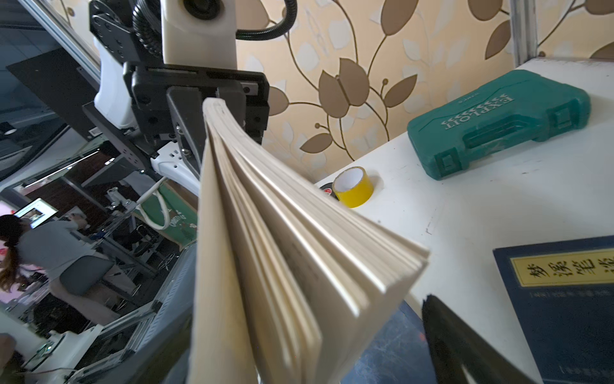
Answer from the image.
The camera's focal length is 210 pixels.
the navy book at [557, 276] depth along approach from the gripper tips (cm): 10.6
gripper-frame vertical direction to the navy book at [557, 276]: down
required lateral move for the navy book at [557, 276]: right
